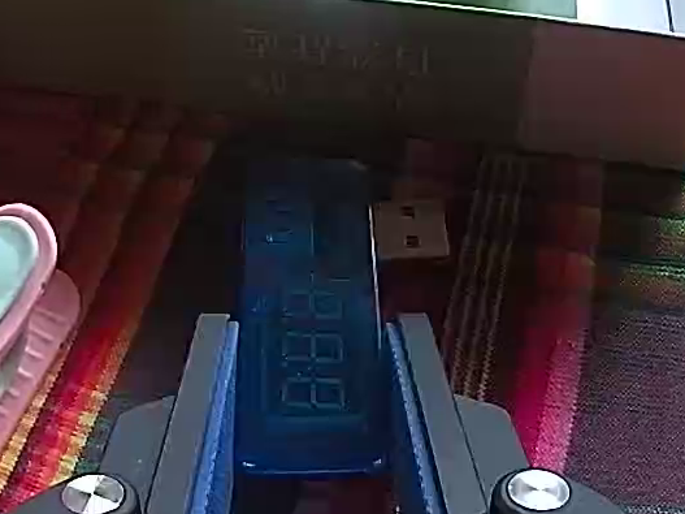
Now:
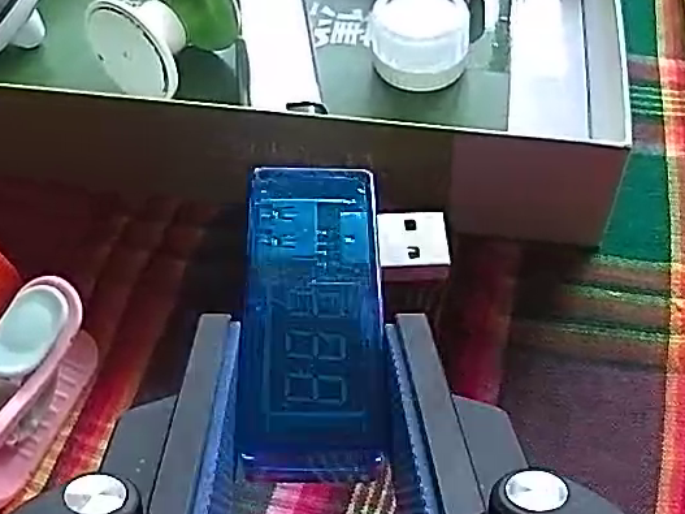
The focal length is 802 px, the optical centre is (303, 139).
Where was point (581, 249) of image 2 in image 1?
[675, 173]
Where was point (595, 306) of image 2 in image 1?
out of view
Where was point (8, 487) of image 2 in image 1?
out of view
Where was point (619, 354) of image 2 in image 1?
out of view
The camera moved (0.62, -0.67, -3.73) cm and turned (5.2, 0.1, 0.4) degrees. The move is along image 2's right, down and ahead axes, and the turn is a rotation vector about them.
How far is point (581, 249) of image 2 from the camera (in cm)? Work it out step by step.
Same point in image 1: (675, 173)
Lens distortion: too large to triangulate
Depth by eye ≈ 18.2 cm
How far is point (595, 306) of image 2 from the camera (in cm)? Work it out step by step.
Same point in image 1: out of view, so can't triangulate
Depth by eye ≈ 17.1 cm
